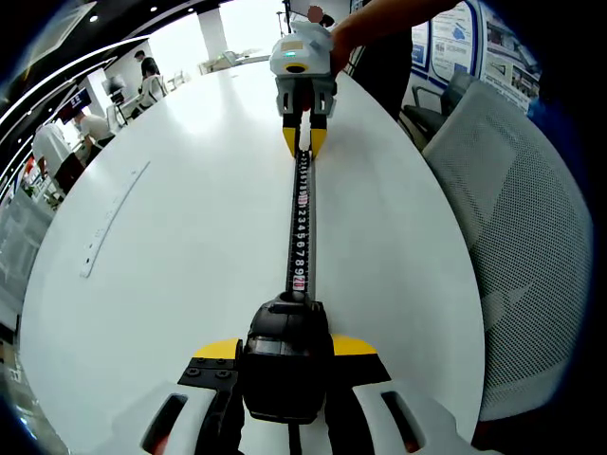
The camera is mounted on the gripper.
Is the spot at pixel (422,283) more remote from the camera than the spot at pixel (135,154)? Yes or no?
No.

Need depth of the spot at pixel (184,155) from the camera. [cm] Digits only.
34.2

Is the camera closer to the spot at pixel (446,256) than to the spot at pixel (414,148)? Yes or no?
Yes.

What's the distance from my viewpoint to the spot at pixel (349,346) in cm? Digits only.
8.6

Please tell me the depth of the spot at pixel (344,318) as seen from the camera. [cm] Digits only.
16.6

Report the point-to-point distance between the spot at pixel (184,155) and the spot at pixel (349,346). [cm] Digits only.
41.8

